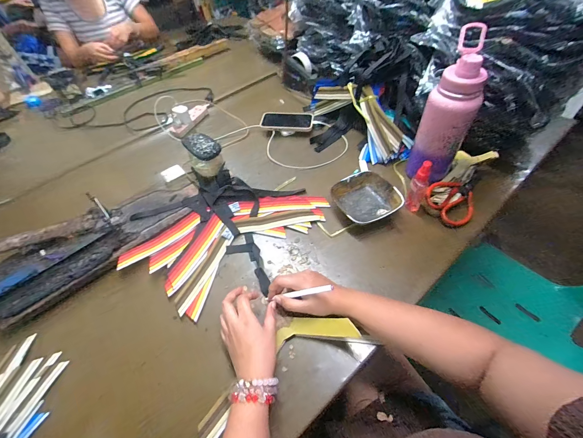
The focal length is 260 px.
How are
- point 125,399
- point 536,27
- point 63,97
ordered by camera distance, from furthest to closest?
point 63,97 → point 536,27 → point 125,399

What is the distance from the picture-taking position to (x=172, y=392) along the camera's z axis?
1.341 feet

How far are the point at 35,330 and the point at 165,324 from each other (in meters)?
0.242

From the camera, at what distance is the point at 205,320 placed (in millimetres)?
468

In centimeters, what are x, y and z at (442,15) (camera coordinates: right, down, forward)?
(31.5, -42.5, 54.9)

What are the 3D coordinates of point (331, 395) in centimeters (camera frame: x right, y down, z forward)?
(5.9, 26.0, 38.8)

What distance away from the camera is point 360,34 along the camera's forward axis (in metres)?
0.754

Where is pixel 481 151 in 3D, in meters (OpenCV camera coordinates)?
(0.468, -0.165, 0.647)

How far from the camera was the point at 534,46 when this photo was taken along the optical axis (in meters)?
0.475

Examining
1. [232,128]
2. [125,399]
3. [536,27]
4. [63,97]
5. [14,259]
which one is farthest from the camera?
[63,97]

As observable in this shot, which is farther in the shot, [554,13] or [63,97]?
[63,97]

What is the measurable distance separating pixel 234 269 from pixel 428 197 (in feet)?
1.404

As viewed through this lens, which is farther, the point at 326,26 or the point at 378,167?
the point at 326,26

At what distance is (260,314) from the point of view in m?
0.461

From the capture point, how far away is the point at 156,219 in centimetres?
59.5

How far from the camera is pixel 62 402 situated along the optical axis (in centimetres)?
41.0

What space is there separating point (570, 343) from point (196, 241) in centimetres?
93.9

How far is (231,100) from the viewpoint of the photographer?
99.5 centimetres

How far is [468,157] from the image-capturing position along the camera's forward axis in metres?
0.616

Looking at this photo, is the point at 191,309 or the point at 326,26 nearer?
the point at 191,309

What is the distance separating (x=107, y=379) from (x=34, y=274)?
252 mm

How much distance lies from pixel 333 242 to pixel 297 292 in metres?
0.163

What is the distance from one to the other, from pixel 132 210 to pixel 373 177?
56.0cm
